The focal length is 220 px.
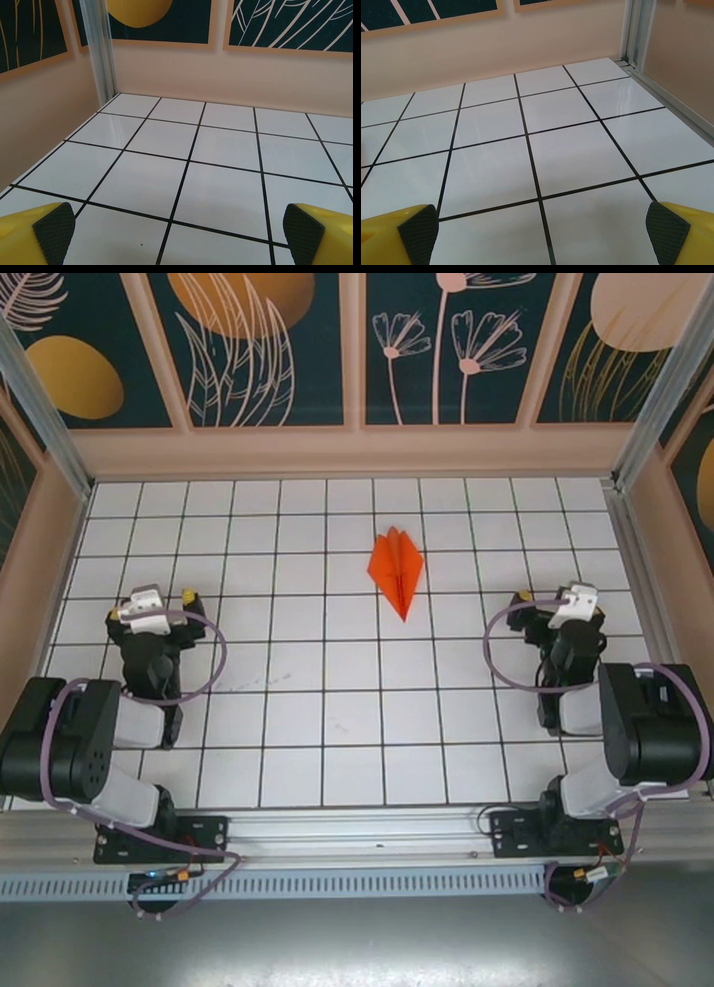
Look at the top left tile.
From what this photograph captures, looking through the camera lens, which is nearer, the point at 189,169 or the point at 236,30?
the point at 189,169

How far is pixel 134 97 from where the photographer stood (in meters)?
0.499

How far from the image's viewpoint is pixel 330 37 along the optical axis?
1.259 feet

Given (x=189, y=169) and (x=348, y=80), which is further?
(x=348, y=80)

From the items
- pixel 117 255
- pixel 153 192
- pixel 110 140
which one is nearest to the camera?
pixel 117 255

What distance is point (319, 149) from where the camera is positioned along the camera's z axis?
1.096 ft

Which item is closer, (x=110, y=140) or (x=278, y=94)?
(x=110, y=140)

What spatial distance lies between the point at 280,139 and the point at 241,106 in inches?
4.93

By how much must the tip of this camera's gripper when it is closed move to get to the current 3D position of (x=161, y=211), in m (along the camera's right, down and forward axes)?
(-0.017, 0.051, 0.146)

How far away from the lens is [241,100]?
481 millimetres

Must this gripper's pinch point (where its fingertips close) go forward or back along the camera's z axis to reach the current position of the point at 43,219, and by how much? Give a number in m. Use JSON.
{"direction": "back", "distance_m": 0.017}

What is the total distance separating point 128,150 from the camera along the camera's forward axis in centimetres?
33.2

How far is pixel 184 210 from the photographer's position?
0.790 feet

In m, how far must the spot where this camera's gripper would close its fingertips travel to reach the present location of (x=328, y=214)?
0.056

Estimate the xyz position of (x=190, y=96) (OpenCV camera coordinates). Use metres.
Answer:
(0.034, -0.087, 0.507)

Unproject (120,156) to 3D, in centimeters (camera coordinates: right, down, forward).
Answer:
(-8.0, 3.3, 32.0)

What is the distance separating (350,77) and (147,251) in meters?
0.465

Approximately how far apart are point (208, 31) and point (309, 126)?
0.260m

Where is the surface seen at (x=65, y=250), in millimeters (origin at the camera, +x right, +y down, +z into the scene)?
(-46, 48, 90)

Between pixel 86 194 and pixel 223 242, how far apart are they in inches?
6.41

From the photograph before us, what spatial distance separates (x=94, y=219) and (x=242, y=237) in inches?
6.07

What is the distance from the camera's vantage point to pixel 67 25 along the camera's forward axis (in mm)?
396

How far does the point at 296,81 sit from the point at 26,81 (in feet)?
1.576

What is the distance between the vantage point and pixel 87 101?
462mm

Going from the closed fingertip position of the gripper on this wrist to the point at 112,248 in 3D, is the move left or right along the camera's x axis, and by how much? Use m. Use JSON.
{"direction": "left", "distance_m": 0.061}

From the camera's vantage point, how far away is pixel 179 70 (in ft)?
1.583

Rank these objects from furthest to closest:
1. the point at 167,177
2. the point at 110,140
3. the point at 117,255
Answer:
1. the point at 110,140
2. the point at 167,177
3. the point at 117,255
